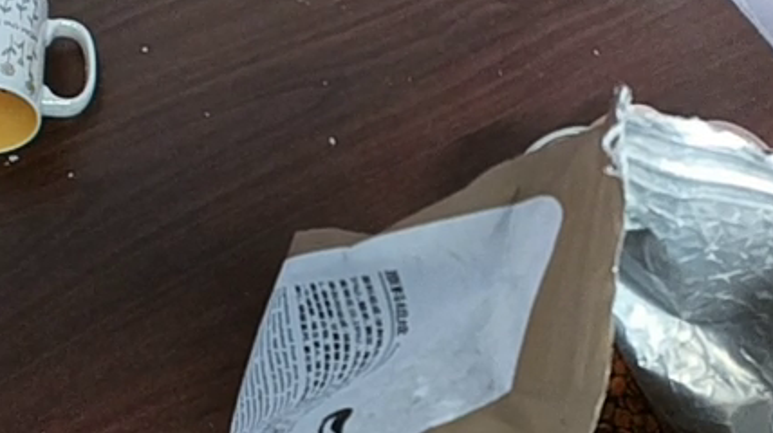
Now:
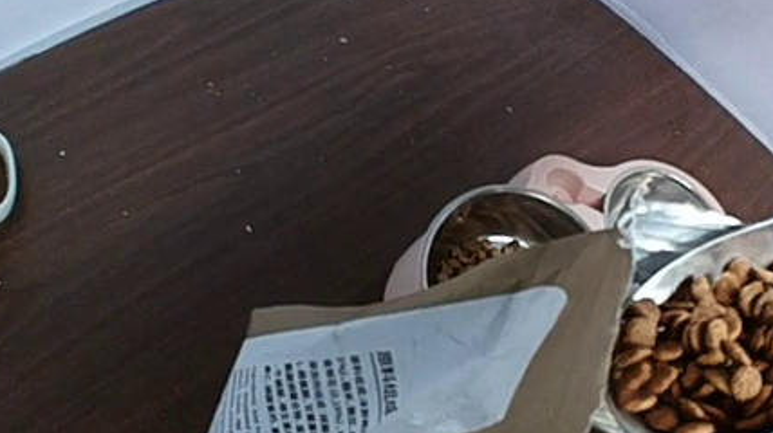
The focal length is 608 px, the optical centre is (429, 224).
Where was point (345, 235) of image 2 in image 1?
[428, 157]
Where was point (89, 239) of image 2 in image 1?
[168, 137]
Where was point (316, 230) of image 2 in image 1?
[400, 149]
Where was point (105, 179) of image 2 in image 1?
[188, 79]
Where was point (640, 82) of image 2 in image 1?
[723, 43]
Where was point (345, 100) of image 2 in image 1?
[436, 23]
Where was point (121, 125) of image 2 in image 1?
[207, 26]
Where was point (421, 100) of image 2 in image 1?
[511, 32]
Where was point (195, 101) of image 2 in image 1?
[285, 9]
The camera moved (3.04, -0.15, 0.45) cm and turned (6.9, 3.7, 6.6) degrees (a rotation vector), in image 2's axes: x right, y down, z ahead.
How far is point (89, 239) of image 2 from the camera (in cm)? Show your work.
In image 1: (168, 137)
Lens distortion: too large to triangulate
Estimated depth ≈ 40.8 cm
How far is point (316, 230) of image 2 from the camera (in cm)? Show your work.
In image 1: (400, 149)
Lens distortion: small
With the camera's turn undone = (400, 149) rotated by (-6.9, -3.7, -6.6) degrees = (357, 228)
Disparity in x = 357 - 316 = 41 px
Pixels from centre = 357 - 429 = -72 px
Depth = (focal length × move right - pixels from centre × move ahead) / disparity = (608 × 3.04 - (-72) × 0.45) / 41 = (1848.32 - (-32.4)) / 41 = 1880.72 / 41 = 45.9 cm
